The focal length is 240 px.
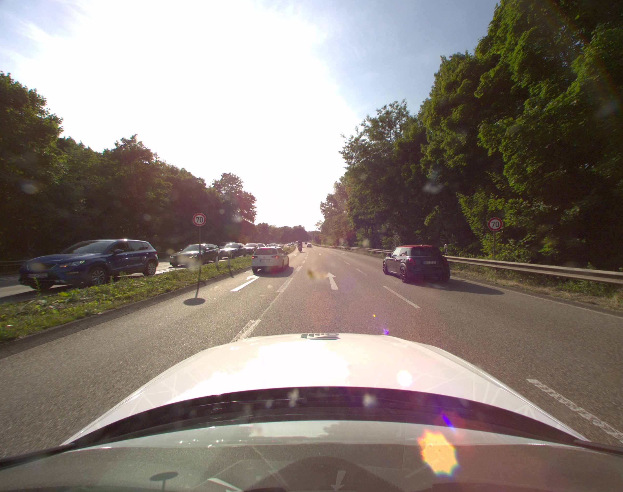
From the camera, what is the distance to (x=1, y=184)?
16.9m

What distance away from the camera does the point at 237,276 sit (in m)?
12.1

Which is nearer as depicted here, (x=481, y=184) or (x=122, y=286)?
(x=122, y=286)

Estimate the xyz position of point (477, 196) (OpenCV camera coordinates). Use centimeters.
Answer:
(952, -278, 1320)

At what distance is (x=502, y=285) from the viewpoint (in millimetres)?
7900

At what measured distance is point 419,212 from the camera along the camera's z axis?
24003 mm

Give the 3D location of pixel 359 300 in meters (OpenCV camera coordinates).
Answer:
(1.30, 1.44, 6.33)

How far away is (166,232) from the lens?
1611 inches

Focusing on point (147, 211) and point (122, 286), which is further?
point (147, 211)

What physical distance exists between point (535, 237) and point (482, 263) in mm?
3747

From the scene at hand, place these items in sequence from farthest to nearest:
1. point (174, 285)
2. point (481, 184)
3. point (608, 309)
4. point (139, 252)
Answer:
point (481, 184), point (139, 252), point (174, 285), point (608, 309)

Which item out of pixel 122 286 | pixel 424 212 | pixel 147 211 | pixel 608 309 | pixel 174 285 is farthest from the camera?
pixel 147 211

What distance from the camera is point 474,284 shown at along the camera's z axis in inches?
325

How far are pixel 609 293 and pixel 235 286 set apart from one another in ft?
35.7

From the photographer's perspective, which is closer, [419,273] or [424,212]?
[419,273]

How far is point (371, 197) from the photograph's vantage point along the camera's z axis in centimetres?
2878

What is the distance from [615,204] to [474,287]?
7.83 meters

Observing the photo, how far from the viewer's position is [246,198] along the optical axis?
2581 inches

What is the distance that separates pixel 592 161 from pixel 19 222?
115ft

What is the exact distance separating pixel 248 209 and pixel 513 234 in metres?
59.2

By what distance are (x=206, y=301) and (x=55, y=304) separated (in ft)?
9.95

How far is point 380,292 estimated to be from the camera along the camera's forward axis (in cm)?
728

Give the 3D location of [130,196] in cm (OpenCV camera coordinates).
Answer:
(-2005, -539, 2648)
